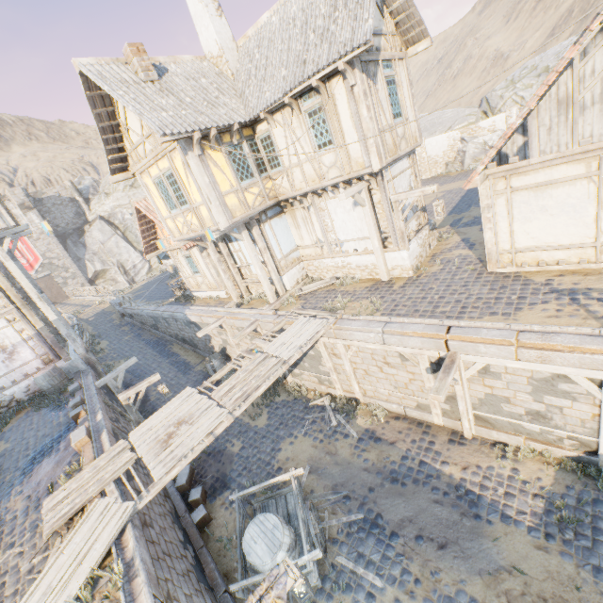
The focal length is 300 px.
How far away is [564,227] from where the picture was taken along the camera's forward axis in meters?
7.86

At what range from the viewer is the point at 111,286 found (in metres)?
45.4

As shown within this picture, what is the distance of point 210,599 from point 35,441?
328 inches

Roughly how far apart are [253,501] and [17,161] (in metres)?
103

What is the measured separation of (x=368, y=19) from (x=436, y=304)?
7.71m

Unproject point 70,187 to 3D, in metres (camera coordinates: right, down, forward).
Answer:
(-34.02, -16.84, 44.34)

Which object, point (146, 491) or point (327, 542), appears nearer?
point (146, 491)

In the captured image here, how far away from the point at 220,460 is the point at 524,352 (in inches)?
402

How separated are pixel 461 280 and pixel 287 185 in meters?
7.23

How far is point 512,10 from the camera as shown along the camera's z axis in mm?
78188

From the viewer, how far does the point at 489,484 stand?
738cm

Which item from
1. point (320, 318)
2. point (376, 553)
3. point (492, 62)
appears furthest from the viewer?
point (492, 62)

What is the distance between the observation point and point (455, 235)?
13164 mm

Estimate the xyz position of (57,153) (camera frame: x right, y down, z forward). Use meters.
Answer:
(-63.05, -38.27, 77.75)

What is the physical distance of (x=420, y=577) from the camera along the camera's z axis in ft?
20.9

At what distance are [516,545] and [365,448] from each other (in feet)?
13.3

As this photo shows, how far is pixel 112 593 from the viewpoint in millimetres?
5035

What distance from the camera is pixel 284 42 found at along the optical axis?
10.0 meters

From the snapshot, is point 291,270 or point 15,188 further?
point 15,188

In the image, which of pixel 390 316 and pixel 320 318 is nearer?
pixel 390 316

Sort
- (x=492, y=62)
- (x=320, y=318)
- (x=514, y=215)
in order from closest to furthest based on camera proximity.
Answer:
(x=514, y=215) < (x=320, y=318) < (x=492, y=62)

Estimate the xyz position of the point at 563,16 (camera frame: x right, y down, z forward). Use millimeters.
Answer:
(46562, -50574, 53500)

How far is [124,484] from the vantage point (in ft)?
23.9
